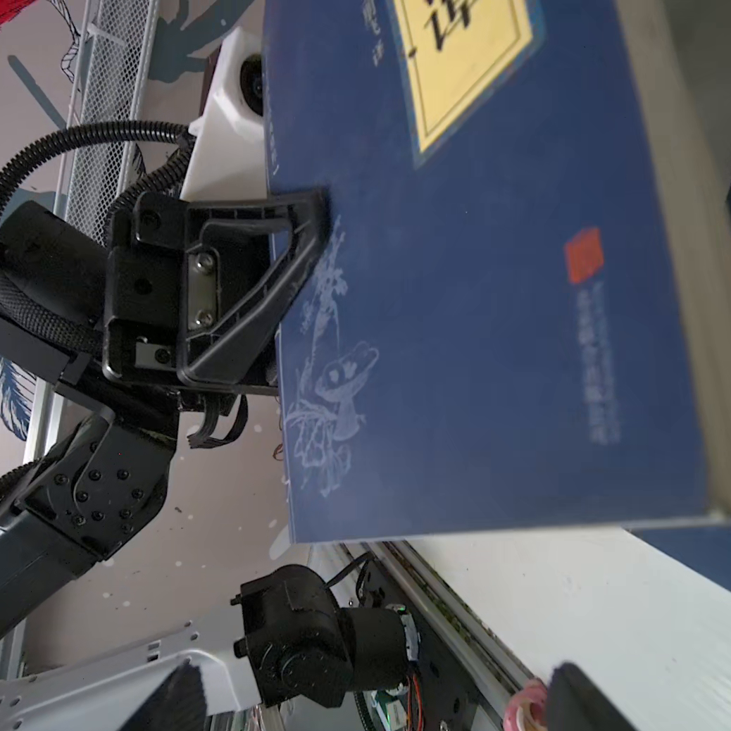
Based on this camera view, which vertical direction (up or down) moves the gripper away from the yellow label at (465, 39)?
down

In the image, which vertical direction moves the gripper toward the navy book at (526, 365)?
up

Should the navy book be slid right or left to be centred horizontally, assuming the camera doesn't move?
left

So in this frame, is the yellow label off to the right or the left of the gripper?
right

